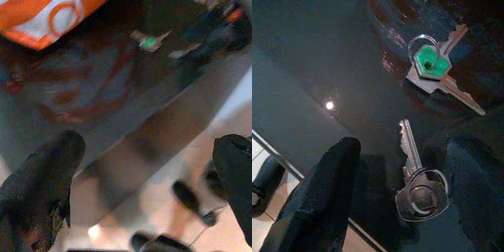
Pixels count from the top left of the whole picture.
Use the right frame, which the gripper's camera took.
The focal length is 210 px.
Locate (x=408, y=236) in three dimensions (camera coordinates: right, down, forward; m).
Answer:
(0.016, 0.058, 0.112)

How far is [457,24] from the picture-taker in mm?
155

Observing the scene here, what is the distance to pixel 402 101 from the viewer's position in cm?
13.8

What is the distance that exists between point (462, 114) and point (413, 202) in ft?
0.23

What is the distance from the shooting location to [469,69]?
0.480 ft

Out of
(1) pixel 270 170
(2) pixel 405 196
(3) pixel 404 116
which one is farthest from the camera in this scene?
(1) pixel 270 170

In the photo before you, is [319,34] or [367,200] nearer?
[367,200]

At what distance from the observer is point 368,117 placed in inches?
5.27

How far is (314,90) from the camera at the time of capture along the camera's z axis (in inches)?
5.37

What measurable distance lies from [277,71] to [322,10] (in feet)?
0.18

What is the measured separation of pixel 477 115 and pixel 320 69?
107mm

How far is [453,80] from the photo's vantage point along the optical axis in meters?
0.14

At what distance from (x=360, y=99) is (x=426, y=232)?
0.09 m

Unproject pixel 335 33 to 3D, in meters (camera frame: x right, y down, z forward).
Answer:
(-0.029, -0.064, 0.149)

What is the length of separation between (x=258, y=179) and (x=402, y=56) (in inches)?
25.76

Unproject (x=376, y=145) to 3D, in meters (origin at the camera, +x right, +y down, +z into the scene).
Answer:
(-0.001, 0.011, 0.128)

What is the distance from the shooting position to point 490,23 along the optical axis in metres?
0.16

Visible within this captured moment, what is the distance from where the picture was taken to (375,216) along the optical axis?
4.46 inches

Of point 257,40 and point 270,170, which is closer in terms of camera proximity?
point 257,40

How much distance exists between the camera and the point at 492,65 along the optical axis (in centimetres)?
14.8

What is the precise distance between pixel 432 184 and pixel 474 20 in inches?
5.09

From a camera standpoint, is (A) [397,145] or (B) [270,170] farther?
(B) [270,170]

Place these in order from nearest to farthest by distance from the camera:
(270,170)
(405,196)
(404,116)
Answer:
(405,196)
(404,116)
(270,170)
